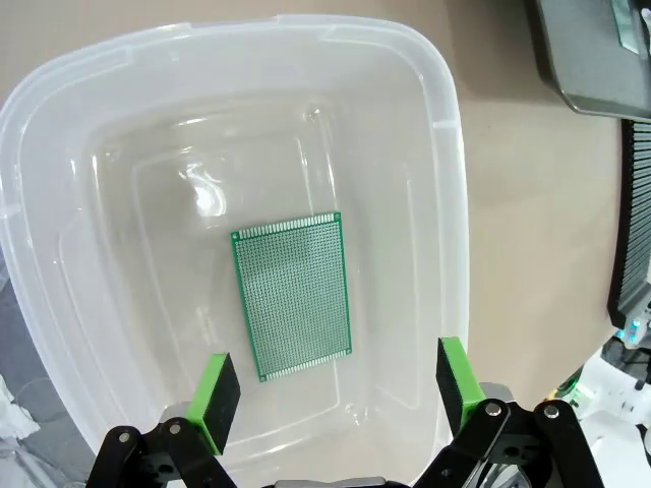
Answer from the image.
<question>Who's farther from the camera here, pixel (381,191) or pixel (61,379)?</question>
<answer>pixel (381,191)</answer>
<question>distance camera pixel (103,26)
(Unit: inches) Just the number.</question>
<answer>6.3</answer>
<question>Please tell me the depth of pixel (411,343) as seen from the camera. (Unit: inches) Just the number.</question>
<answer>9.9</answer>
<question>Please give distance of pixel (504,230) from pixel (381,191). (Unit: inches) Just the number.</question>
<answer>7.3</answer>
